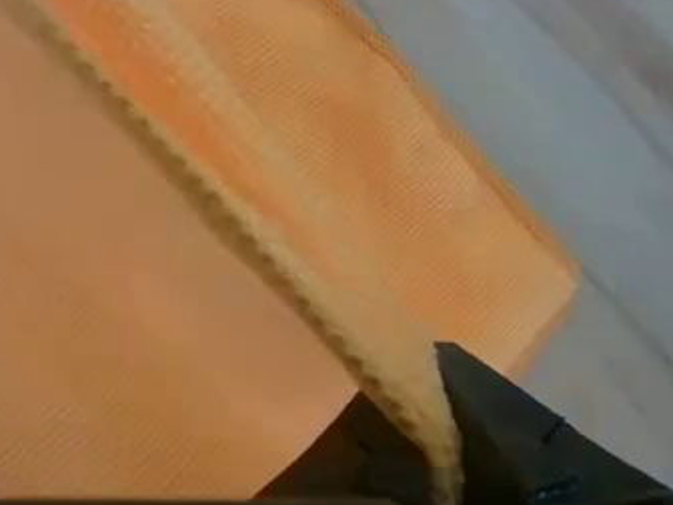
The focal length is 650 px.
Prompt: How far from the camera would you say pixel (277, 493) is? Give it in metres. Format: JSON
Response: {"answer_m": 0.060}

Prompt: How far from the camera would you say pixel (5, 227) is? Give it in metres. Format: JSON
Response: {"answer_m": 0.165}

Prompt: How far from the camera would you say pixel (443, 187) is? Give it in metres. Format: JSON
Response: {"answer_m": 0.205}

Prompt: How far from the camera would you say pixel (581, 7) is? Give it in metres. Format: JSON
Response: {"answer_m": 0.241}

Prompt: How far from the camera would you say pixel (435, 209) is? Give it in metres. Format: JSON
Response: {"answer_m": 0.202}

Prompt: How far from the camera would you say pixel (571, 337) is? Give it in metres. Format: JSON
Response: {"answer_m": 0.206}

